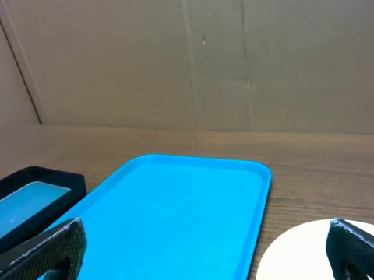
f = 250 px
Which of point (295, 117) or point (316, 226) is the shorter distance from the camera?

Point (316, 226)

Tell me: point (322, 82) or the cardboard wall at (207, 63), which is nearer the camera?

Point (322, 82)

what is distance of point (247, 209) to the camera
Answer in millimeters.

Approximately 361 millimeters

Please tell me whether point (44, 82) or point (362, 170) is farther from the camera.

Point (44, 82)

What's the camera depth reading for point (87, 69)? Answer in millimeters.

Approximately 786 millimeters

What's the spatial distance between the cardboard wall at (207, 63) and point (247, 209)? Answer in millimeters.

Approximately 380 millimeters

